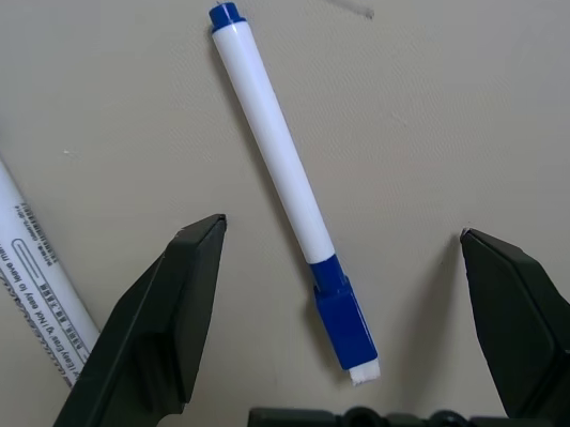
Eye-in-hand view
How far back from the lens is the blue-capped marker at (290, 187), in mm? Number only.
135

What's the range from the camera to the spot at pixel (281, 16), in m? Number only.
0.131

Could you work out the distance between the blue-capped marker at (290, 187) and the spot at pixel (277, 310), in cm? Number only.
4.7

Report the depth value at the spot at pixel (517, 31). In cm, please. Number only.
13.1

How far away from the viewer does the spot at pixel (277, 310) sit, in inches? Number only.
6.0

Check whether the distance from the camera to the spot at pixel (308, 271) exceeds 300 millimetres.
nope

